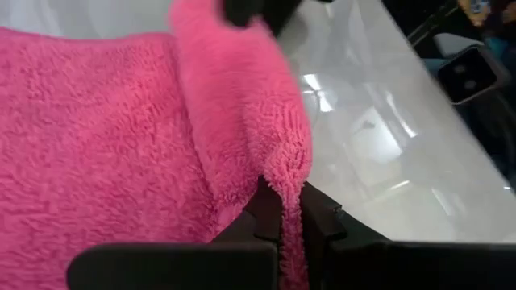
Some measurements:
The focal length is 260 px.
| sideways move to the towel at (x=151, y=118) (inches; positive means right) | -2.6 |
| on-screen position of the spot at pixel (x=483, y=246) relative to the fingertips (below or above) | below |
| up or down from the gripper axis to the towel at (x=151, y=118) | up |
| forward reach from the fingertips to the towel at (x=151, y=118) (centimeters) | 3.3 |
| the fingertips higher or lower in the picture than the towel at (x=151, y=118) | lower |
